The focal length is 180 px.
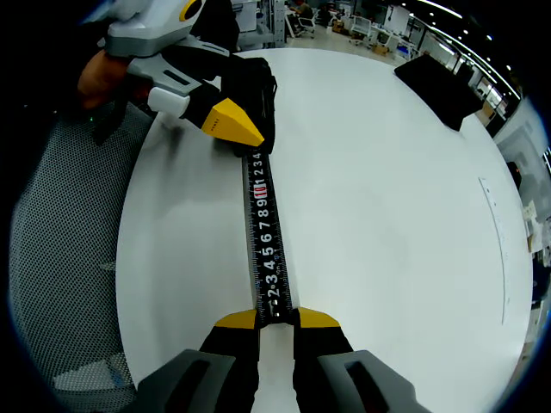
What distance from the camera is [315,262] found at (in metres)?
0.14

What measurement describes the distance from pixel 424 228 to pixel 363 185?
0.08m

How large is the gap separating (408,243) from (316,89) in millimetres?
245

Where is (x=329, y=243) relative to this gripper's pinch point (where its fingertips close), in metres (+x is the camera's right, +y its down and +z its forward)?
(0.039, -0.041, 0.019)

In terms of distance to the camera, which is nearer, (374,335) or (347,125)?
(374,335)

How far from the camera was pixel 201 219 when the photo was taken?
154 millimetres

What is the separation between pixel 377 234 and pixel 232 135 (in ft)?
0.49

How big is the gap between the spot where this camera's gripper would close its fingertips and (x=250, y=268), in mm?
35

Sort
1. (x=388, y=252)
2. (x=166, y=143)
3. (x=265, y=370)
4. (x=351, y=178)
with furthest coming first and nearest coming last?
(x=166, y=143) > (x=351, y=178) > (x=388, y=252) > (x=265, y=370)

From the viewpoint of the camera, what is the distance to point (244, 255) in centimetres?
14.2

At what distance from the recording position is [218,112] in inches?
4.43

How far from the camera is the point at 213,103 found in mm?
111

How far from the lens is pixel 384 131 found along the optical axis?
0.639 feet

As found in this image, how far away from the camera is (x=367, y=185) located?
0.537 ft

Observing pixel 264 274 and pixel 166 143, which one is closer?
pixel 264 274

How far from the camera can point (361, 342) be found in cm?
11.4

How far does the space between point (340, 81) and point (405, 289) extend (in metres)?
0.33

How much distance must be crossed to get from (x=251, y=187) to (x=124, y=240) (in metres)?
0.15

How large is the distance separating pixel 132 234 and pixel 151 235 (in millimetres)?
30

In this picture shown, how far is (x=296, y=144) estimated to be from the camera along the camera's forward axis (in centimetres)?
18.2

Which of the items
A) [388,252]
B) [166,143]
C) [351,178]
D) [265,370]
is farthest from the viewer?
[166,143]

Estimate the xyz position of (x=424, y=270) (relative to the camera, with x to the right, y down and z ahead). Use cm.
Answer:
(14.6, 5.2, 13.2)

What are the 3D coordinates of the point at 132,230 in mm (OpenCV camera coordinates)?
(-155, 12, 151)

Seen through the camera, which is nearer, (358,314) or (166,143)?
(358,314)

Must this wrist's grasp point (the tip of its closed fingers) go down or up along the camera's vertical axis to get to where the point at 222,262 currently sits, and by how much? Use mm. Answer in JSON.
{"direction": "up", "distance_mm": 26}

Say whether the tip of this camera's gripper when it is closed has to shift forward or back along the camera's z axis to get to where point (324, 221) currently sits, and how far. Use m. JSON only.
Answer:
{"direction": "forward", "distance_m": 0.026}

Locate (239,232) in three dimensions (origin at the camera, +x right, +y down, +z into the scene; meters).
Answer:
(-0.031, 0.012, 0.149)
